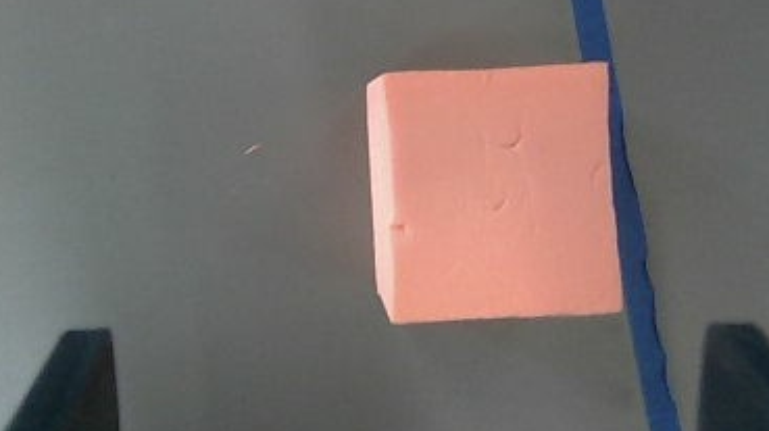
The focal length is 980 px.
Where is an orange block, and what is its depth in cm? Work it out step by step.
Position in the image: (492, 198)
Edge pixels: (488, 70), (500, 317)
Size in pixels = sqrt((500 - 488)^2 + (317 - 70)^2) = 247 px
True size ≈ 6.2 cm
Distance from the camera = focal length * true size / size in pixels = 980 * 6.2 / 247 = 24.6 cm
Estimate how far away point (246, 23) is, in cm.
30.3
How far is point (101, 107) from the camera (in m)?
0.301
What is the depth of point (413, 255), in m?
0.241
